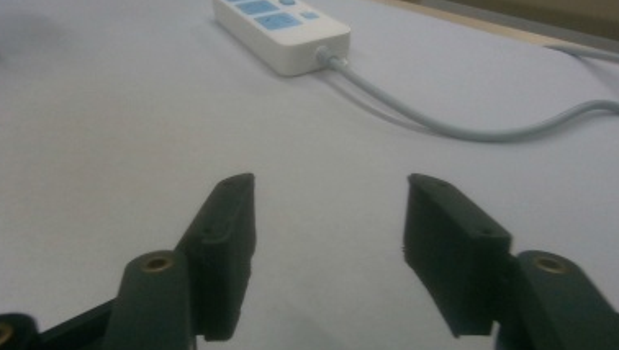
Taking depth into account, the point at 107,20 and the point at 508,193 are 42.4 centimetres apart.
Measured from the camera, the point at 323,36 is 29.4 centimetres away.
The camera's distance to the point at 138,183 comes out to 20.4 centimetres.
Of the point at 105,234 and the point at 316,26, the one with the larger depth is the point at 316,26.
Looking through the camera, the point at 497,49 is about 35.7 centimetres away.
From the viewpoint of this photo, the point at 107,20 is 38.5 centimetres away.
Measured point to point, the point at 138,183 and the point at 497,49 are 34.9 centimetres apart.
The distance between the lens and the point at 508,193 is 21.0 centimetres.
